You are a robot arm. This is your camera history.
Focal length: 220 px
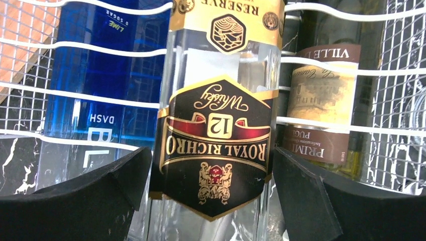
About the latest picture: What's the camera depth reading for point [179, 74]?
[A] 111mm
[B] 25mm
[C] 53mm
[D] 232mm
A
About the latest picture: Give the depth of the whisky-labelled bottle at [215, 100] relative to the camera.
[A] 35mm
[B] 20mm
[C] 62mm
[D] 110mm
D
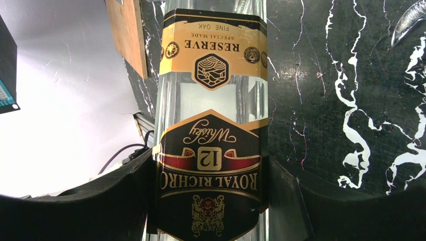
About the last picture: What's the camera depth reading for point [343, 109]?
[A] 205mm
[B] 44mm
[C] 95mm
A
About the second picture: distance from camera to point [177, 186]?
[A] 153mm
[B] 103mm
B
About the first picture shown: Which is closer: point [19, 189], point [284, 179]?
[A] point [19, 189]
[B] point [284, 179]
B
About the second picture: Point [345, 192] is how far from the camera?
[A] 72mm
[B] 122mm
A
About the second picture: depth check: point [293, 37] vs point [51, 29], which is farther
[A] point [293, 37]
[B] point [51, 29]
B
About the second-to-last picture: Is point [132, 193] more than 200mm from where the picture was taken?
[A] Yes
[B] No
B
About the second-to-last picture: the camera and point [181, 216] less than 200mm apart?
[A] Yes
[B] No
A
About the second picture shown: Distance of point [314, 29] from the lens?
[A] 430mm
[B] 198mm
B
